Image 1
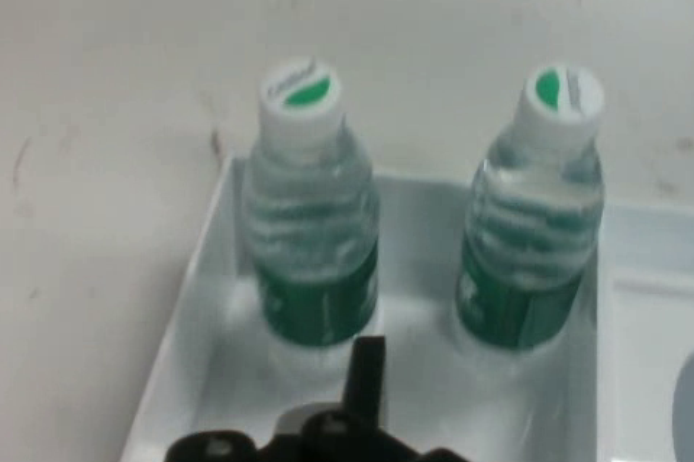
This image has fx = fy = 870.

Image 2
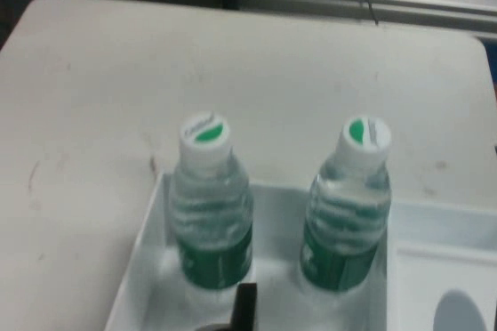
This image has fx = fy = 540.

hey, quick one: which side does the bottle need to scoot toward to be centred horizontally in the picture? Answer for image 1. Left.
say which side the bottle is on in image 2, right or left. Right.
